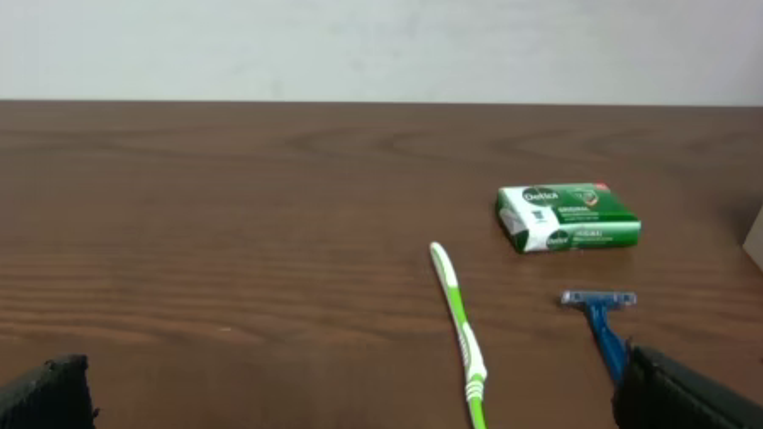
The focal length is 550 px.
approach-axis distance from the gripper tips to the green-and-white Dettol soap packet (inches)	10.5
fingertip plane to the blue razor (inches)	7.9
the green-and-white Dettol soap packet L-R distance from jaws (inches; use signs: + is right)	+6.3
